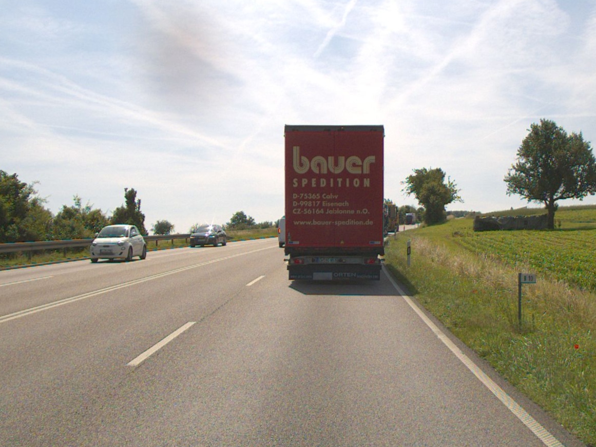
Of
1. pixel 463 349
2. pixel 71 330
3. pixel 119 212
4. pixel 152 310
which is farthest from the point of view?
pixel 119 212

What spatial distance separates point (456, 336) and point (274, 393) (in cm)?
454

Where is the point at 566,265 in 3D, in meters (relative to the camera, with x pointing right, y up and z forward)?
(11.68, -1.72, 35.65)

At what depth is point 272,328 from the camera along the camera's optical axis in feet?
40.2

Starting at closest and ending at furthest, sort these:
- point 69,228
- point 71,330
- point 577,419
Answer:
point 577,419, point 71,330, point 69,228

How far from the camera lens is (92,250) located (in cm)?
4153

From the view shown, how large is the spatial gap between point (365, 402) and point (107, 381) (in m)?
2.65

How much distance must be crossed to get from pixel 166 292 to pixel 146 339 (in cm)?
834

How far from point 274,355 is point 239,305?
6119mm

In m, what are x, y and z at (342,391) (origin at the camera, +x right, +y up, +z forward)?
(0.42, -1.49, 7.71)

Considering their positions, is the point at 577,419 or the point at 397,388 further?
the point at 397,388

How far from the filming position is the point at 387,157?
68.3 feet

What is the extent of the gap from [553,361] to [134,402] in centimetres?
418

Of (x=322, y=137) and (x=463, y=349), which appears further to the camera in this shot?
(x=322, y=137)

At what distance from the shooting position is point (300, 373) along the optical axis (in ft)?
28.1

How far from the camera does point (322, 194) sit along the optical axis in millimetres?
20841

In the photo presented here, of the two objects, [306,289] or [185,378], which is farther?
[306,289]

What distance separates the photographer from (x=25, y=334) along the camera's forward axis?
11.9 m

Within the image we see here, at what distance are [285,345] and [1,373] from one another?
3462 mm

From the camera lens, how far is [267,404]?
7.12 meters

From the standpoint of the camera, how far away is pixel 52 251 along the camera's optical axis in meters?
41.9

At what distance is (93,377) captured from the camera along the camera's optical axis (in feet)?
27.6

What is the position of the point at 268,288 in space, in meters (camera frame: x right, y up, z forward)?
(-0.71, -1.49, 20.00)
